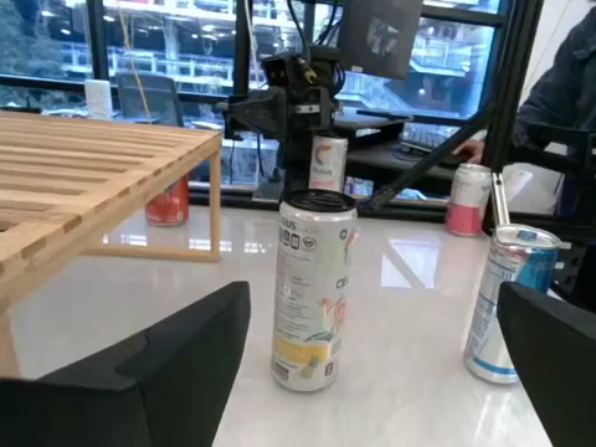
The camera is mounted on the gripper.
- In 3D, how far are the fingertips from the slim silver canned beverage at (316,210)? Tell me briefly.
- approx 0.170m
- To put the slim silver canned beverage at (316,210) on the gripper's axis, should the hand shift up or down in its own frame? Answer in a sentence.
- Shift down.
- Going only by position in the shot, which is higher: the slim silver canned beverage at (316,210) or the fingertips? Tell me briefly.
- The slim silver canned beverage at (316,210) is higher in the shot.
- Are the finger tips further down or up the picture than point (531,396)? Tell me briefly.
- The finger tips are further up in the picture.
